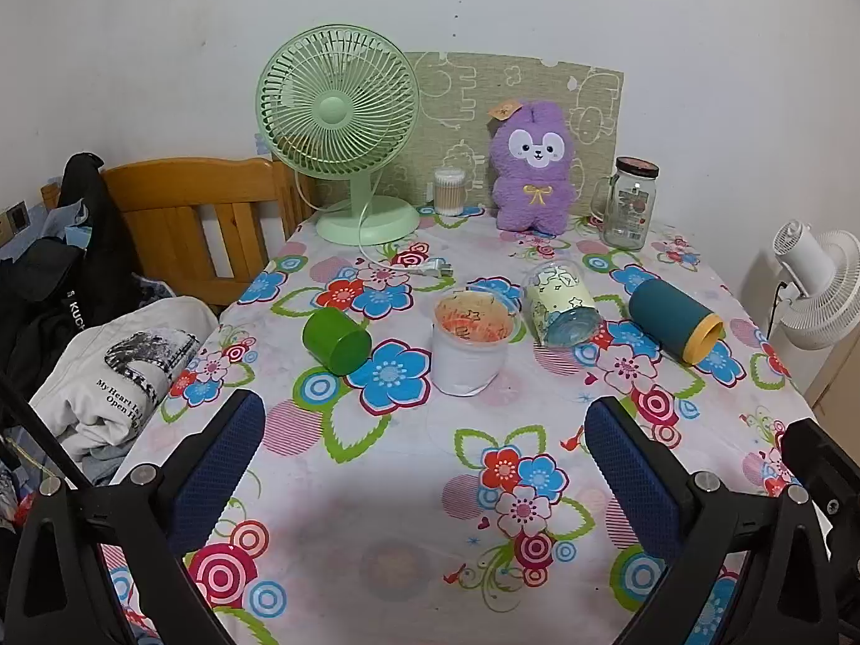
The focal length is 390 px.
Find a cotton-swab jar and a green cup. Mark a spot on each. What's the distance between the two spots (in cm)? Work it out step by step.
Cotton-swab jar: at (447, 190), depth ≈ 65.5 cm
Green cup: at (335, 343), depth ≈ 33.1 cm
Offset in the image plane ≈ 24.5 cm
Depth offset = 65.5 - 33.1 = 32.4 cm
Total distance = √(offset in the image plane² + depth offset²) = √(24.5² + 32.4²) = 40.6 cm
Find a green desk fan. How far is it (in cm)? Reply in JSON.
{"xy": [340, 128], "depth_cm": 44.9}
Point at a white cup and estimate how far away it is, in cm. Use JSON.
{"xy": [470, 345], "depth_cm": 28.9}
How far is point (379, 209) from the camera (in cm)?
64.8
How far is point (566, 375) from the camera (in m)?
0.347
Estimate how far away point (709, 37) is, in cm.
46.2
